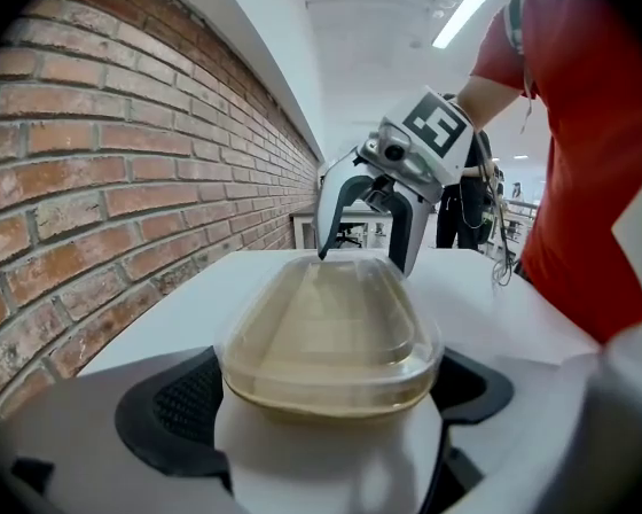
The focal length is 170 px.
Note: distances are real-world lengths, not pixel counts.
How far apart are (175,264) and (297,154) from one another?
145.5 cm

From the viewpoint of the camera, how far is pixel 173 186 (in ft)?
1.046

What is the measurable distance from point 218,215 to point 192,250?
0.154 metres

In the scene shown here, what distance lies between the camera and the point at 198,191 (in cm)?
40.3

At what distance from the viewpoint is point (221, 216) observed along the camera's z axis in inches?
19.96

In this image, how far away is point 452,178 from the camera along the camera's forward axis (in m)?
0.137

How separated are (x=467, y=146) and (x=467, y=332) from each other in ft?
0.623

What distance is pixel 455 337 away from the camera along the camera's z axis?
135 mm

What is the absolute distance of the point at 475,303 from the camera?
0.179 meters

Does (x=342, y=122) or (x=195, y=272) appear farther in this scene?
(x=342, y=122)

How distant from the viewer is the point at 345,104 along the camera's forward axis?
7.991 feet

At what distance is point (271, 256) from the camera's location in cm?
37.6

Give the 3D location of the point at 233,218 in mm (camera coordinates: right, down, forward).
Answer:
(-308, -136, 572)

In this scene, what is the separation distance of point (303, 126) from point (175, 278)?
1417 millimetres

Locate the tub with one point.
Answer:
(328,337)

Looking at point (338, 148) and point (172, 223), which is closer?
point (172, 223)

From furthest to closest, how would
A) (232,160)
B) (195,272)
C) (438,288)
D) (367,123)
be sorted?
(367,123) > (232,160) > (195,272) > (438,288)

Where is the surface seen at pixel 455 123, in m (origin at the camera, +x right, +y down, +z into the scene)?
(0.129, -0.133, 0.119)
